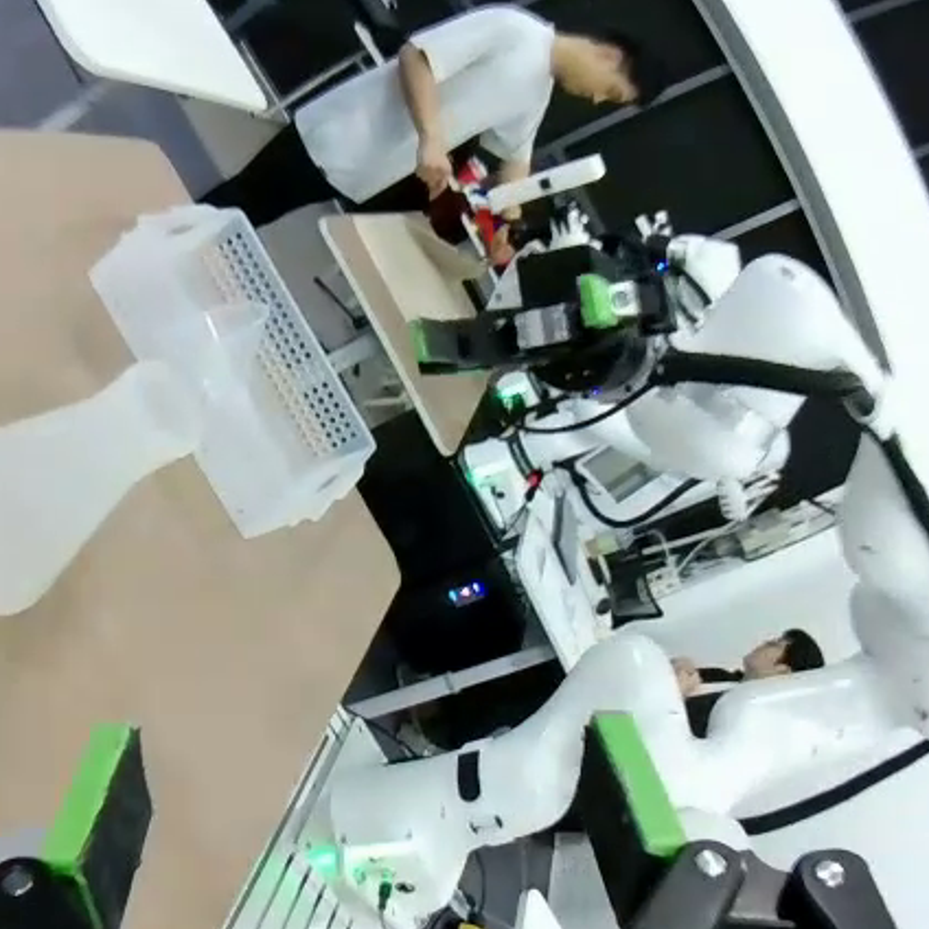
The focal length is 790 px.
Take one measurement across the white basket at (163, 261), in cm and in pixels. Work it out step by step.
True span ≈ 29.1 cm
Edges: (149, 215), (321, 513)
Span in the image = √((321 − 149)² + (513 − 215)²) = 344 px
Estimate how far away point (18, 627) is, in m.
0.430
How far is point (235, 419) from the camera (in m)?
0.631
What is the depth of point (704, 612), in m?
4.305
